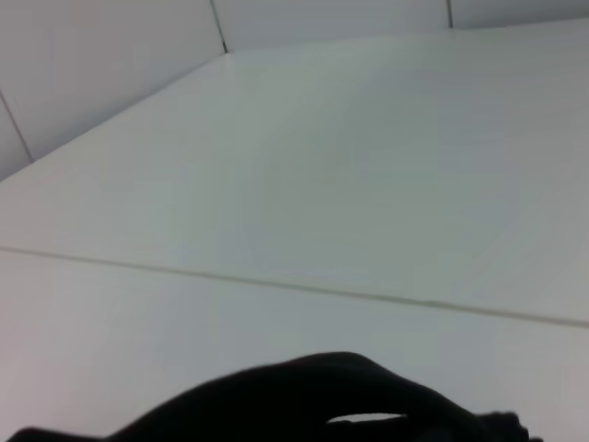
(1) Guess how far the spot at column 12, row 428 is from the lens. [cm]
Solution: around 37.4 centimeters
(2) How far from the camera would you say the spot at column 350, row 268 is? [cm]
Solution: around 43.2 centimeters
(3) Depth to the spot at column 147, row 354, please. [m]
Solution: around 0.403 meters
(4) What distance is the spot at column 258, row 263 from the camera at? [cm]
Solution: around 46.8 centimeters
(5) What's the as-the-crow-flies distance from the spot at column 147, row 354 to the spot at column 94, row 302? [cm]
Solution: around 9.6 centimeters
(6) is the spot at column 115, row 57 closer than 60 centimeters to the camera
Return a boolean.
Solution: false
